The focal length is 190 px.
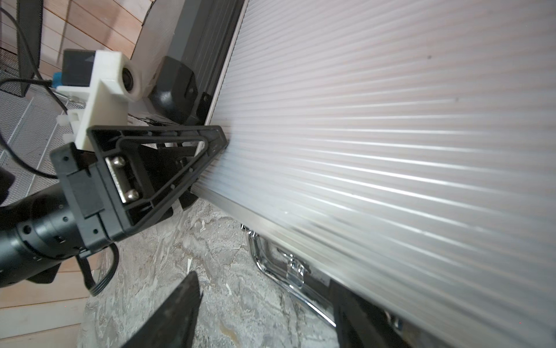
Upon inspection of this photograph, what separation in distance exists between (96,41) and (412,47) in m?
0.748

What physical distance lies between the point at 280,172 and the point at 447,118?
0.069 m

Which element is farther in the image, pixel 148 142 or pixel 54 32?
pixel 54 32

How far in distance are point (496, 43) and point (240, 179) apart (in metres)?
0.116

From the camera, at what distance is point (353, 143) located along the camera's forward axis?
8.2 centimetres

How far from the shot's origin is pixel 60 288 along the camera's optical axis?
1.756 ft

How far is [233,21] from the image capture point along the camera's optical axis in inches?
7.98

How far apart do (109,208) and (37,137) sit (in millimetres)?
715

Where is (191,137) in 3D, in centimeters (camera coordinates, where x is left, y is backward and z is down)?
(5.4, -13.9, -2.3)

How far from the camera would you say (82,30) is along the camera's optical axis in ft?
1.662

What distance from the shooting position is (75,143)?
0.124 m

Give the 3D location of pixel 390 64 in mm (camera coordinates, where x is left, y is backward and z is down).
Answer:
(-51, -81, -42)

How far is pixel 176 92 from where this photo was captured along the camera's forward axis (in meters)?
0.184

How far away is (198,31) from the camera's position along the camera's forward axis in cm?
18.5

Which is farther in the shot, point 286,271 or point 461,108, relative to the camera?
point 286,271

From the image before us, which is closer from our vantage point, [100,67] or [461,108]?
[461,108]

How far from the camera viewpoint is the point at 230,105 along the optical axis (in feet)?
0.531

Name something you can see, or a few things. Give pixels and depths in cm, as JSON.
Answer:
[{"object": "latch", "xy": [296, 271], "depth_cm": 15.1}, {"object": "chrome handle", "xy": [270, 271], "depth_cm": 16.8}]
